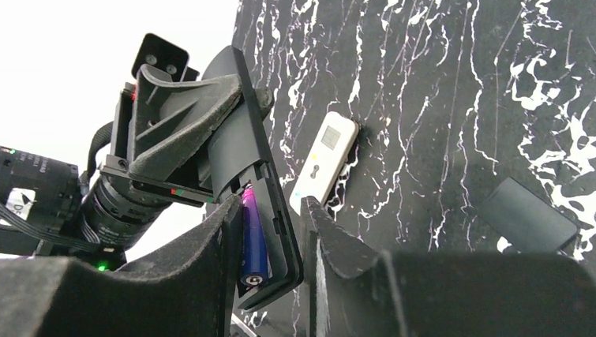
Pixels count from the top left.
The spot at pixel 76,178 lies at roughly 25 centimeters from the camera.
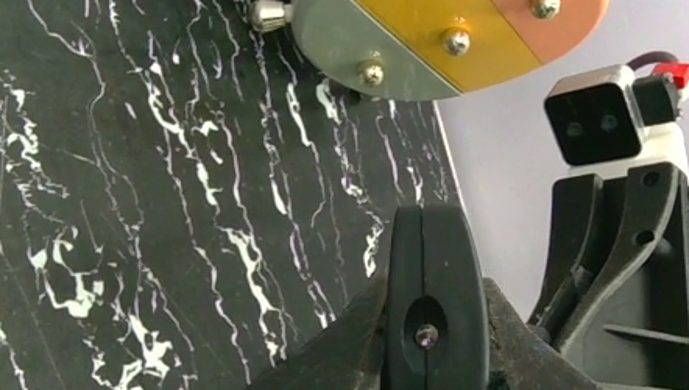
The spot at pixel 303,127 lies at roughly 56 centimeters from the camera.
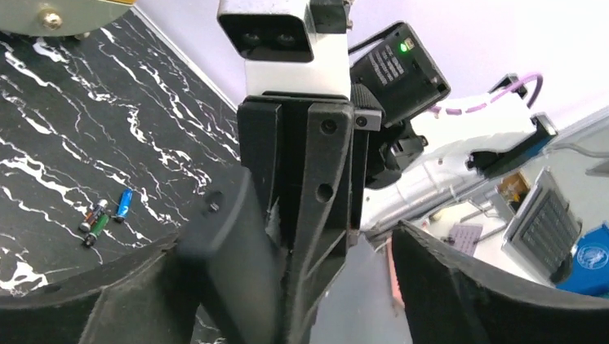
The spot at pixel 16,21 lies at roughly 41 centimeters from the camera.
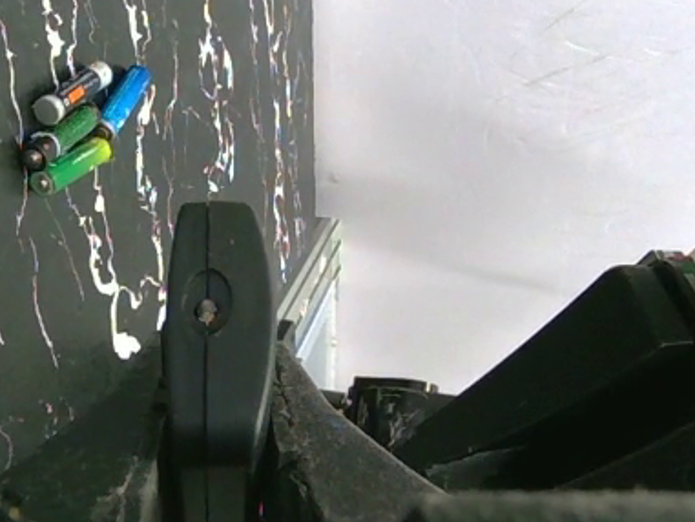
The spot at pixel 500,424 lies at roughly 20 centimeters from the camera.
